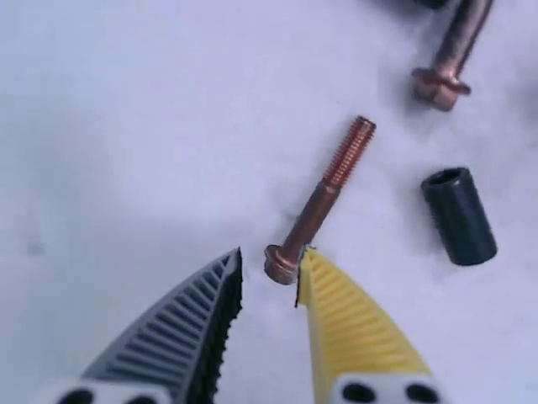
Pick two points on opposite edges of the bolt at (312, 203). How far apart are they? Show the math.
True size ~ 7.5 cm
Edges: (272, 279), (360, 116)
Apparent size = sqrt((360 - 272)**2 + (279 - 116)**2) = 185 px
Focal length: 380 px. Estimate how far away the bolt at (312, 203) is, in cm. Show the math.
Distance from the camera = focal length * true size / apparent size = 380 * 7.5 / 185 = 15.4 cm
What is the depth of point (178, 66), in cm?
15.3
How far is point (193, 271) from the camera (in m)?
0.18
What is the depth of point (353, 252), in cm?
16.8
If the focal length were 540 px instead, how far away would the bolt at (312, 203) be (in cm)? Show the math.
Distance from the camera = focal length * true size / apparent size = 540 * 7.5 / 185 = 21.9 cm
